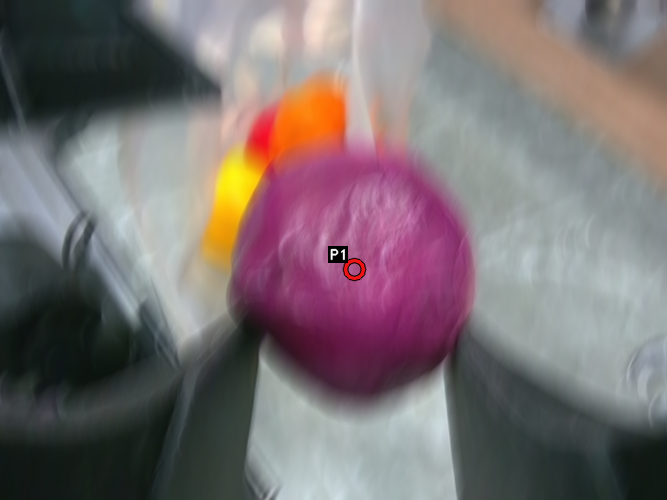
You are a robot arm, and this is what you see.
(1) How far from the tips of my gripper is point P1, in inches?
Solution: Around 1.6 inches.
